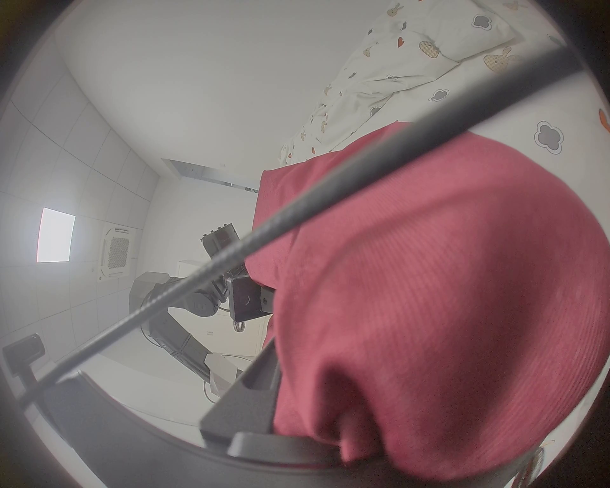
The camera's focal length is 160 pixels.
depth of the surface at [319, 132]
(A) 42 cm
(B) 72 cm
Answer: (B) 72 cm
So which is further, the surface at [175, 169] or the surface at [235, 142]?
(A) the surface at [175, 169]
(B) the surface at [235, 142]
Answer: (A) the surface at [175, 169]
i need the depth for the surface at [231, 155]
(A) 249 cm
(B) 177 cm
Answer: (B) 177 cm
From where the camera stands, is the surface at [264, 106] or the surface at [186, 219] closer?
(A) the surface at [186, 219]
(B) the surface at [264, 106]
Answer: (B) the surface at [264, 106]
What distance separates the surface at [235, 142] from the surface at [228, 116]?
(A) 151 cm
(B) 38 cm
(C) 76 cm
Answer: (B) 38 cm
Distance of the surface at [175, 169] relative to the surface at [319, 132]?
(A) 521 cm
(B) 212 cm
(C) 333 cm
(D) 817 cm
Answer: (C) 333 cm
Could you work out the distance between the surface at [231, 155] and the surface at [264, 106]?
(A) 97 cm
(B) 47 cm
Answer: (A) 97 cm
